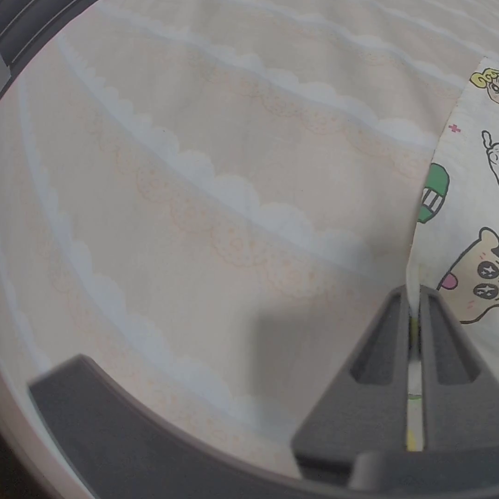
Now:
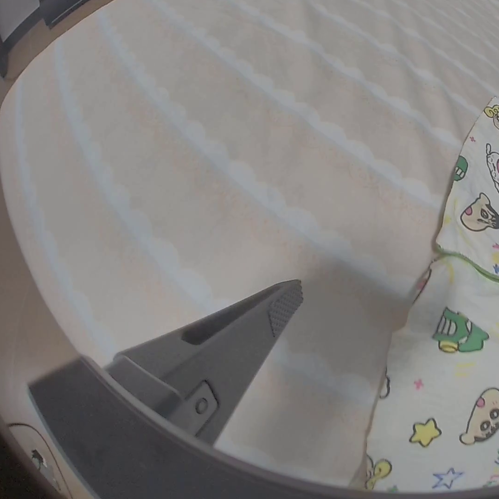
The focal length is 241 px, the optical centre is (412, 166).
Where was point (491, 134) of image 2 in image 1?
[487, 115]
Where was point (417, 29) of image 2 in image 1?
out of view
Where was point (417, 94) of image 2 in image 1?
[352, 71]
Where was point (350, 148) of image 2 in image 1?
[219, 191]
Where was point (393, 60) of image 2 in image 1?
[317, 32]
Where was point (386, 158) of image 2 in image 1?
[282, 198]
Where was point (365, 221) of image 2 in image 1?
[245, 335]
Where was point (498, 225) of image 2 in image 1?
out of view
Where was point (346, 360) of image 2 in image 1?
out of view
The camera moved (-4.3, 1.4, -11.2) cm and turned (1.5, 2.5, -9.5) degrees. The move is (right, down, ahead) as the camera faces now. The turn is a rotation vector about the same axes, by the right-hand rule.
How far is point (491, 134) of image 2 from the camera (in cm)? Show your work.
Match in image 1: (487, 115)
Lens distortion: small
Without the rotation = (487, 115) rotated by (-1.5, -2.5, 9.5) degrees = (482, 134)
Parallax in x = 482 - 491 = -9 px, too small to triangulate
Estimated depth: about 28.7 cm
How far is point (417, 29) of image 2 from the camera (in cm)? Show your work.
Match in image 1: out of view, so can't triangulate
Estimated depth: about 35.1 cm
